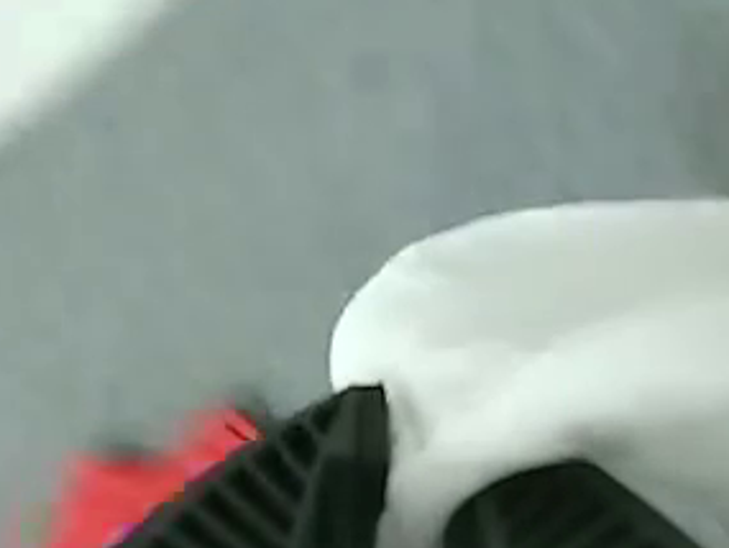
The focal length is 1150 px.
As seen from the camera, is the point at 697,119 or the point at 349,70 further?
the point at 349,70

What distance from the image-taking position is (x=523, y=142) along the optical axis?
0.387m

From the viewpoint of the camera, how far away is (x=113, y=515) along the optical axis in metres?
0.398

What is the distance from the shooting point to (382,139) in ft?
1.357

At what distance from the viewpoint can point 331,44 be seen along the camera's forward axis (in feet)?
1.423

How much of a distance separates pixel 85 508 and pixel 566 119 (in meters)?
0.211

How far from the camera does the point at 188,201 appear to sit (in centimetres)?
44.8

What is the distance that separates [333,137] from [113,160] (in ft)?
0.327

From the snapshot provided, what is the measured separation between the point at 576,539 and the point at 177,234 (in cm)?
35.5

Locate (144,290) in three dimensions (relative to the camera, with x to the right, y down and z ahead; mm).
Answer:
(-83, 6, 448)

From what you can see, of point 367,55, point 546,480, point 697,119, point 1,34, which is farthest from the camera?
point 1,34

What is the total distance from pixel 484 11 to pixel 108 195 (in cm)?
16.8

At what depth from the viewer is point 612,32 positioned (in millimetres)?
381

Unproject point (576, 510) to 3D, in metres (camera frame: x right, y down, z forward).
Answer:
(0.020, 0.022, 0.108)

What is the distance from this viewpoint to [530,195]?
1.252 feet

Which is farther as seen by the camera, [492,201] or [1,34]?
[1,34]

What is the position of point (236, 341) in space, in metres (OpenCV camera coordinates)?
(-0.046, 0.024, 0.422)

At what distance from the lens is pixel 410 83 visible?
0.414m

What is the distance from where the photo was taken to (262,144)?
43.8cm

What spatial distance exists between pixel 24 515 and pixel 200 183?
0.139 m

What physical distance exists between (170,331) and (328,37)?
0.125 meters

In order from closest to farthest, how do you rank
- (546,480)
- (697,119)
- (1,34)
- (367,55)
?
1. (546,480)
2. (697,119)
3. (367,55)
4. (1,34)
